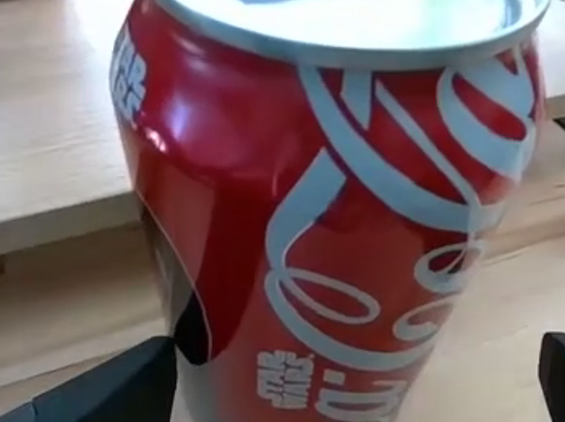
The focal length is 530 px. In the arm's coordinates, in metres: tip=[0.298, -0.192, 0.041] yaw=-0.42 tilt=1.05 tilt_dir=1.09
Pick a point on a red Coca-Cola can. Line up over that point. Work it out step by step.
Red Coca-Cola can: at (329, 96)
Going straight down, the gripper lands at: (358, 362)
Offset right in the picture ≈ -0.014 m
Offset up in the picture ≈ 0.007 m
Picture right, in the arm's axes = (cos(yaw), sin(yaw)) = (cos(-0.42), sin(-0.42)) = (0.913, -0.408)
Picture up, in the arm's axes = (-sin(yaw), cos(yaw)) = (0.408, 0.913)
Move = offset right * picture right + offset up * picture up = -0.014 * (0.913, -0.408) + 0.007 * (0.408, 0.913) = (-0.010, 0.012) m
New position = tip + move = (0.298, -0.192) + (-0.010, 0.012) = (0.288, -0.180) m
Length of the move = sqrt((-0.010)^2 + 0.012^2) = 0.016 m
Lined up before moving (within 0.02 m)? 0.016 < 0.02, so yes
